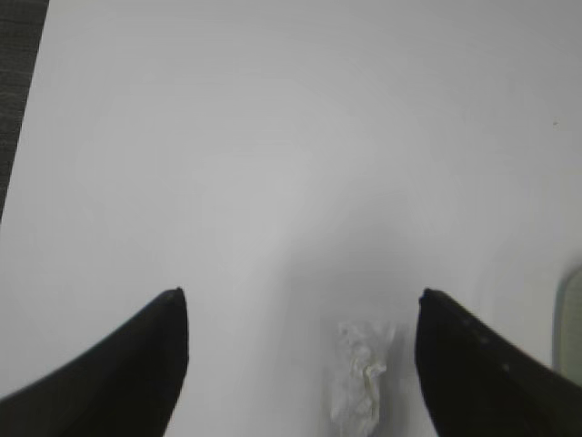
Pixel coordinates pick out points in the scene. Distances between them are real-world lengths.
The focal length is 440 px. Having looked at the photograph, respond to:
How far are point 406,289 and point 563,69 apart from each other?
23.3cm

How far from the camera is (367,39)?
40.2 centimetres

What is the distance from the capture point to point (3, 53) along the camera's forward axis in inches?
44.46

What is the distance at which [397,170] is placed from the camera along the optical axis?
1.277 feet

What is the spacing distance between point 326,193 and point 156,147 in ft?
0.519

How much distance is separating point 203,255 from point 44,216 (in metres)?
0.148

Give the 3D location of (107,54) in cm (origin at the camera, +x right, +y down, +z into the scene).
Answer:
(-17.1, -13.9, 41.3)

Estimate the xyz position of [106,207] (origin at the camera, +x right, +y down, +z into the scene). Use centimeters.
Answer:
(-16.6, 0.1, 39.9)

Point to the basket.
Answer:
(572,319)

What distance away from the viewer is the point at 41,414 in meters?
0.065

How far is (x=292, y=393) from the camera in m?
0.376

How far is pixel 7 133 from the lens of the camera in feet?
3.649

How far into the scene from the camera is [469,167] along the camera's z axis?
1.268ft

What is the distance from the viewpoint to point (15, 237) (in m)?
0.401

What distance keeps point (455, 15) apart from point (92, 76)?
0.332 m
